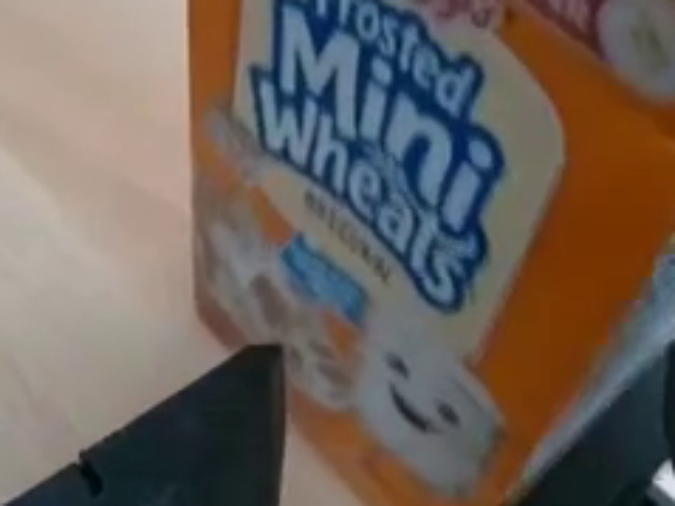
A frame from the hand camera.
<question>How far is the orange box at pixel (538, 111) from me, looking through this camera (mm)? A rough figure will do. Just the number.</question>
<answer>94</answer>
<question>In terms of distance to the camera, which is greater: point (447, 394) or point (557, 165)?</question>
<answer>point (447, 394)</answer>
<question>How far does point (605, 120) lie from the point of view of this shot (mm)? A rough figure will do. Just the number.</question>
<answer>88</answer>
